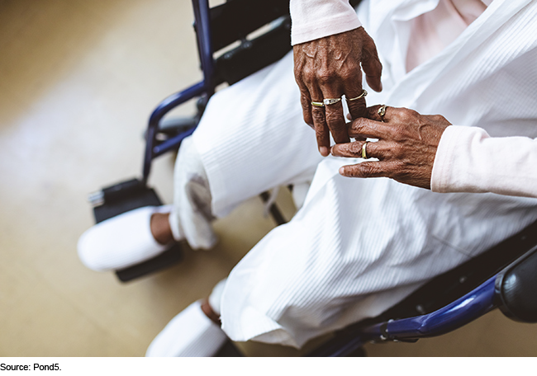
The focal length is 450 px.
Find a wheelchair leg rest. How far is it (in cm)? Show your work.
Position in the image: (128, 203)
Endpoints: (117, 184), (154, 271)
Size in pixels = √((154 - 117)² + (271 - 184)²) = 95 px
Real size ≈ 19.0 cm
Distance = focal length × real size / size in pixels = 450 × 19.0 / 95 = 90.0 cm
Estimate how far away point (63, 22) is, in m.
1.041
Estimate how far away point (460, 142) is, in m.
0.469
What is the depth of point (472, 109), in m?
0.552
